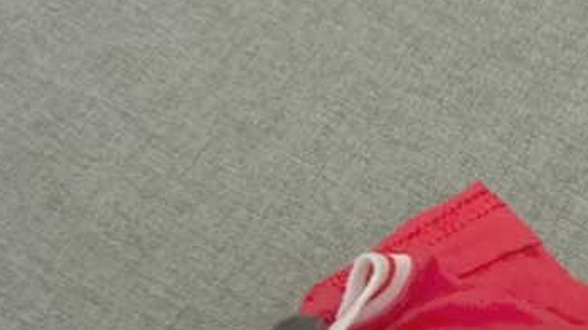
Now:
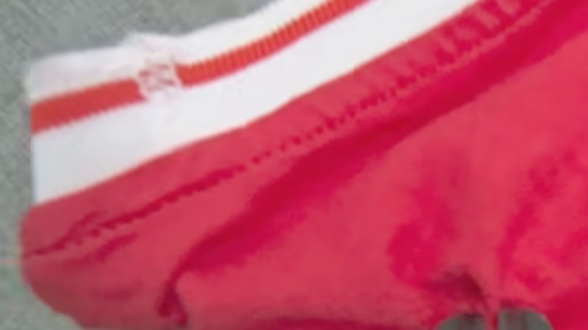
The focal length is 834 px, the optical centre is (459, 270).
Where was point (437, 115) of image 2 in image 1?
out of view
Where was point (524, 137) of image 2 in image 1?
out of view
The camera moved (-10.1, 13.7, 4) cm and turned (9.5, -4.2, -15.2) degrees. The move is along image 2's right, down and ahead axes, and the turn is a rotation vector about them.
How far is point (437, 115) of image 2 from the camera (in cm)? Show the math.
Match in image 1: out of view, so can't triangulate
Estimated depth ~ 11.8 cm
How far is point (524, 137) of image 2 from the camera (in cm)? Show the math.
Match in image 1: out of view, so can't triangulate
Estimated depth ~ 11.7 cm
